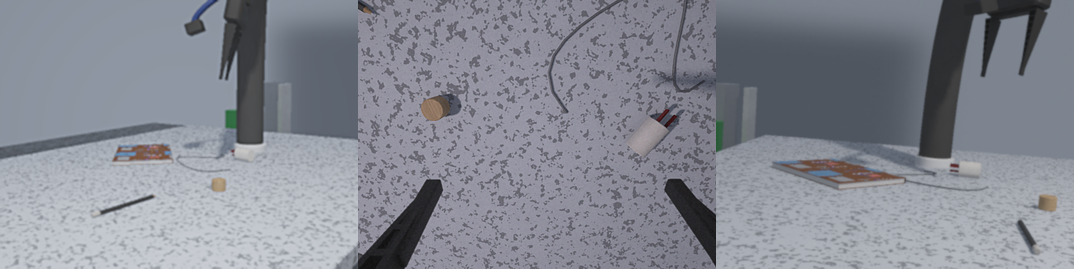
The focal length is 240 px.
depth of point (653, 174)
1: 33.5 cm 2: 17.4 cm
1
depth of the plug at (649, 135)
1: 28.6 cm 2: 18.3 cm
1
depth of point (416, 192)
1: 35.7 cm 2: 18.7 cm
1
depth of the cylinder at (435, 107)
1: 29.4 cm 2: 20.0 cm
1
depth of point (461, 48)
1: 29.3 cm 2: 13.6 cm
1
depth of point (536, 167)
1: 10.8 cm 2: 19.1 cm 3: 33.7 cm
3
